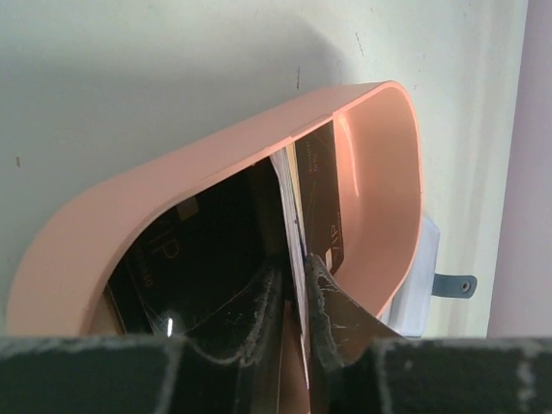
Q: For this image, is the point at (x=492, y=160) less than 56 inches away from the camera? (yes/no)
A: yes
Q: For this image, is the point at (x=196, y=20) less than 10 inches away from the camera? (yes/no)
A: yes
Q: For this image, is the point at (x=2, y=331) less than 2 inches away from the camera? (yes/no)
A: no
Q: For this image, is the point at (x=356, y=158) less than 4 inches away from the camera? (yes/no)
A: no
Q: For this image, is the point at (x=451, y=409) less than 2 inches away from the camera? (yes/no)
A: yes
